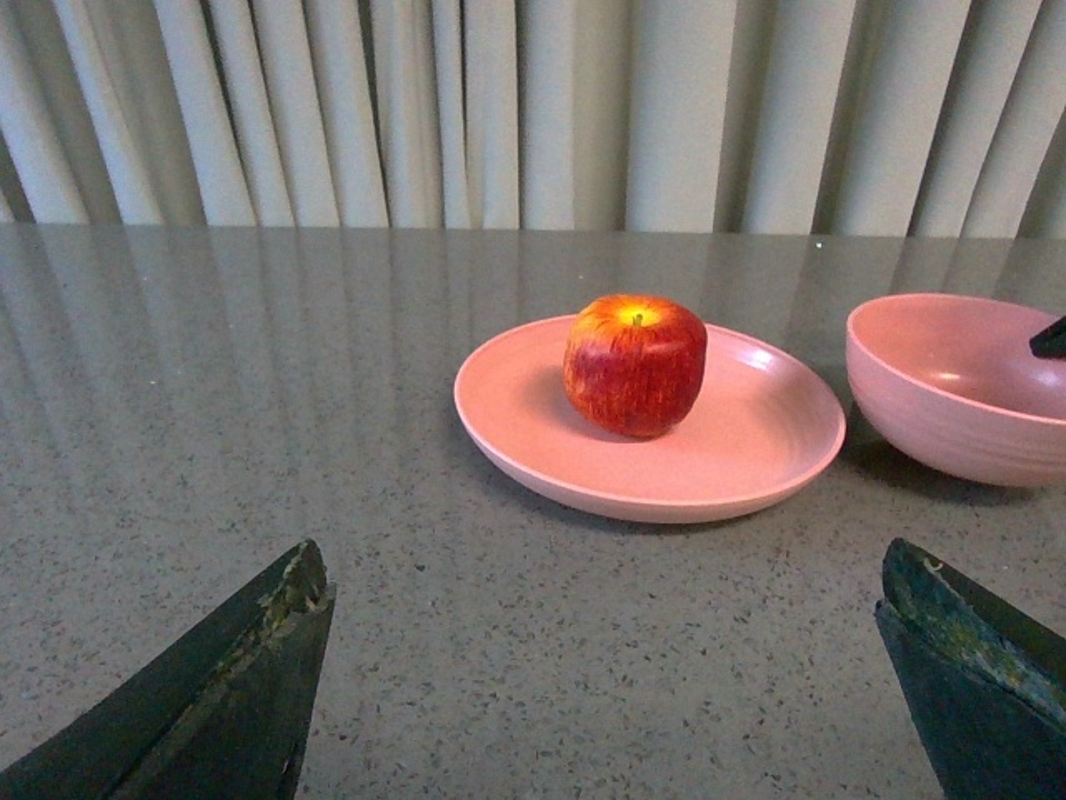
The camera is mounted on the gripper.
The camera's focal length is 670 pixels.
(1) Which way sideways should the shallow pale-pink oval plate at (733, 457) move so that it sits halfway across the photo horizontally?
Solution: left
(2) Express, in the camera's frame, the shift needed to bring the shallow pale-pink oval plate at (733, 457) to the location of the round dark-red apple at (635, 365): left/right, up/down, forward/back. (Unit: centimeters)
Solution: left by 5 centimeters, up by 4 centimeters, back by 3 centimeters
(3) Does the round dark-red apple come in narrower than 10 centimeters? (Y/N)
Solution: Y
